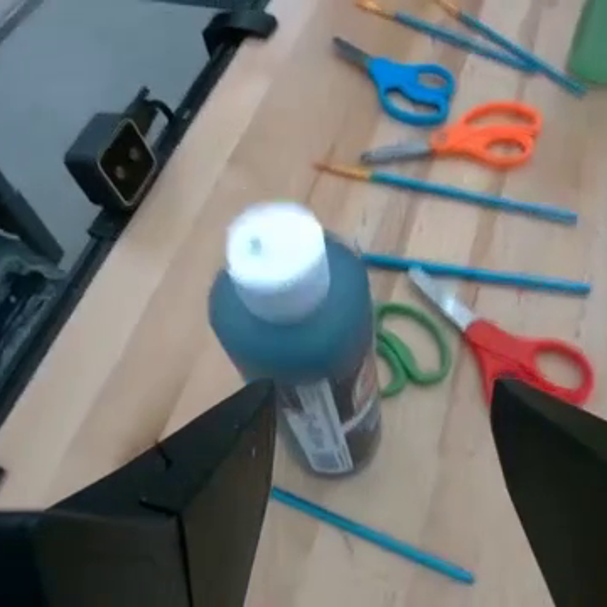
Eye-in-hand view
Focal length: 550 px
**How far is the fingertip position from the blue bottle? Answer in inches.**
Approximately 1.7 inches.

**In gripper-forward terms, how far away is the green scissors from the tips? Answer in inches.**
Roughly 6.3 inches.

